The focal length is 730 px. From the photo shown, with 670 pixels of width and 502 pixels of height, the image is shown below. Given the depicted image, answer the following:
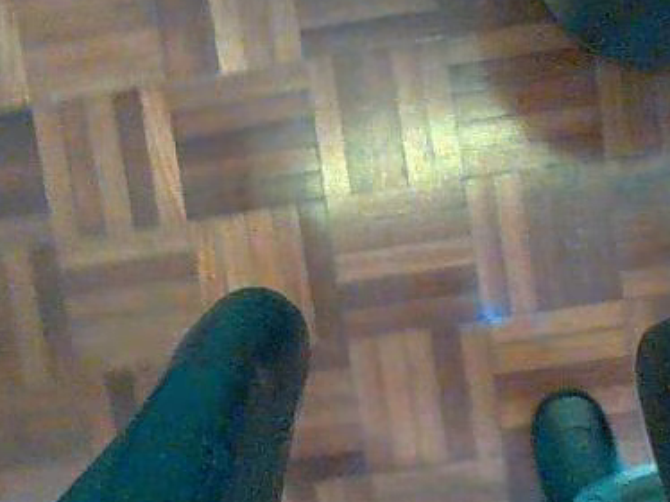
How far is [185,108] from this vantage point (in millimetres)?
672

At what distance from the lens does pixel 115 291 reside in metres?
0.676

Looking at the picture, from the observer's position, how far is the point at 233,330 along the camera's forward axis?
90 millimetres

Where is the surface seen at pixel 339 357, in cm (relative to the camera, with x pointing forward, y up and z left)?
(64.6, -9.6, -0.4)

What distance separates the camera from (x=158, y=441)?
67 millimetres

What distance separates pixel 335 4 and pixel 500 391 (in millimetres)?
369

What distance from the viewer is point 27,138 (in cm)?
68.7

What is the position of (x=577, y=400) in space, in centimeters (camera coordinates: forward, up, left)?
(60.0, -12.9, -20.8)

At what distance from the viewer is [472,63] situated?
636mm

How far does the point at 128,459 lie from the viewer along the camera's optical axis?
2.58 inches

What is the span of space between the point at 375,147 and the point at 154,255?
21.8 cm

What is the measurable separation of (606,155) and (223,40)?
350 millimetres

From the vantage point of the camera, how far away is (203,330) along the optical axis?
0.091m

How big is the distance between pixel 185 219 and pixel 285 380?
59.1 centimetres

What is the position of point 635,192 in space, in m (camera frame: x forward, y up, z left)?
(0.611, 0.051, -0.260)

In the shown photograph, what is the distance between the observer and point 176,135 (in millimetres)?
672

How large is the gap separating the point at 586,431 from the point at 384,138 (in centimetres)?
30.5

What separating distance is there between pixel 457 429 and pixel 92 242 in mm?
365
